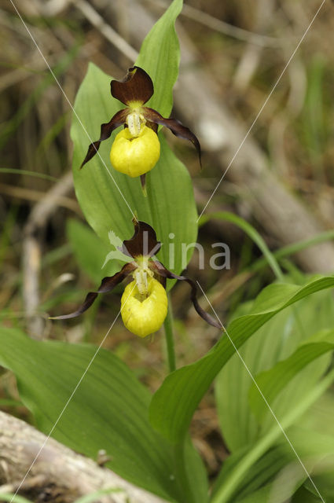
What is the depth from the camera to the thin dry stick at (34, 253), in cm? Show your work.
Edge pixels: (69, 170), (34, 337)
True size parallel to the image plane ≈ 12.4 cm
Size in the image = √((69 − 34)² + (337 − 170)²) = 171 px
Focal length ≈ 1300 px
Distance from the camera = focal length × true size / size in the image = 1300 × 12.4 / 171 = 94.3 cm
